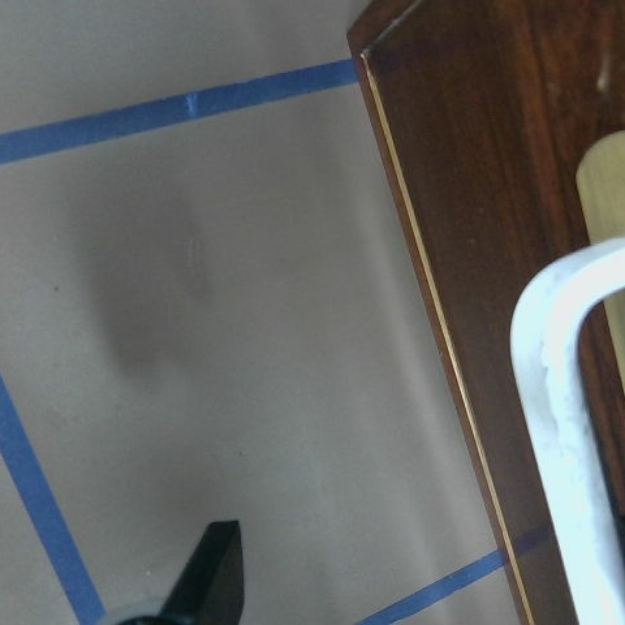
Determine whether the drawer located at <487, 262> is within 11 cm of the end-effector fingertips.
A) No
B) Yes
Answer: B) Yes
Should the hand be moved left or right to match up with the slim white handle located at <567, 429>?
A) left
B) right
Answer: B) right
